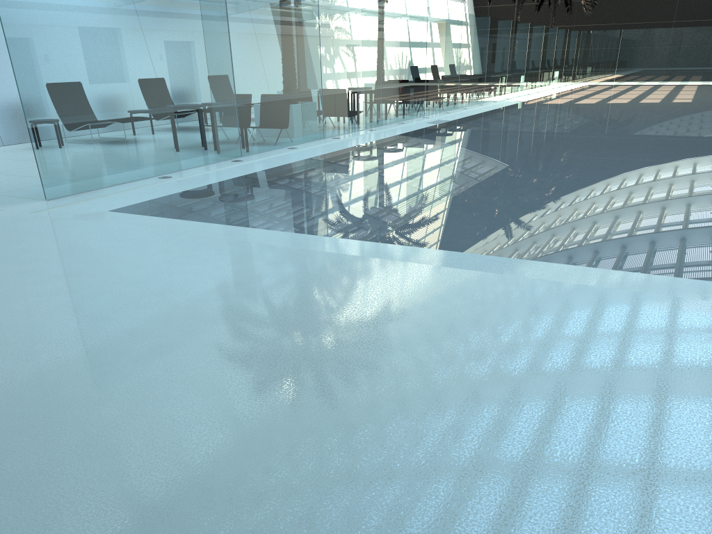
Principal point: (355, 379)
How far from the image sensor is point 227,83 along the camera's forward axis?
979 cm

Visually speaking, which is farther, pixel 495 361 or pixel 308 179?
pixel 308 179

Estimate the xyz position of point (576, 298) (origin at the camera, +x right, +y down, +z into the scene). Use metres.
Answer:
(1.48, -0.55, 4.08)

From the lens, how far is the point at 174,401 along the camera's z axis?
9.66 feet

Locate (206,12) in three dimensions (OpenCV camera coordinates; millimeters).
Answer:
(-2240, -5523, 9106)

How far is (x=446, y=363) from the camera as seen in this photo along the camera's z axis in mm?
3252

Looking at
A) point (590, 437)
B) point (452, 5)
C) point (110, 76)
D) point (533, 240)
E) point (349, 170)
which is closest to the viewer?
point (590, 437)

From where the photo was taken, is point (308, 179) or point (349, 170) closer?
point (308, 179)

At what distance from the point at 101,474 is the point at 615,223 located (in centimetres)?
546

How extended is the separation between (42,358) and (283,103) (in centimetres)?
928

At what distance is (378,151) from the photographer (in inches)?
436

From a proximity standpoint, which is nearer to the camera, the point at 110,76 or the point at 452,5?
the point at 110,76

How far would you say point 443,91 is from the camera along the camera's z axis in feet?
59.2

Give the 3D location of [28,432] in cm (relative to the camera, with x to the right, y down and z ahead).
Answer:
(-147, 24, 272)

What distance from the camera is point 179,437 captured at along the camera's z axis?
105 inches

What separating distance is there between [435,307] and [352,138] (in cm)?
999

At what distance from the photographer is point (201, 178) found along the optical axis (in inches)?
347

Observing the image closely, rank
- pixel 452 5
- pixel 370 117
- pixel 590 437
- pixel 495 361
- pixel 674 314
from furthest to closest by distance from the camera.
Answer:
pixel 452 5, pixel 370 117, pixel 674 314, pixel 495 361, pixel 590 437

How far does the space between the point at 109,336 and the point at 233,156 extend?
751cm

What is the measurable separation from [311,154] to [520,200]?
16.6 ft

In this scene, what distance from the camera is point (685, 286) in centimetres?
435

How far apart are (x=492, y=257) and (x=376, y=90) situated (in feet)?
35.8

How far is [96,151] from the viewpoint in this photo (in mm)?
7894
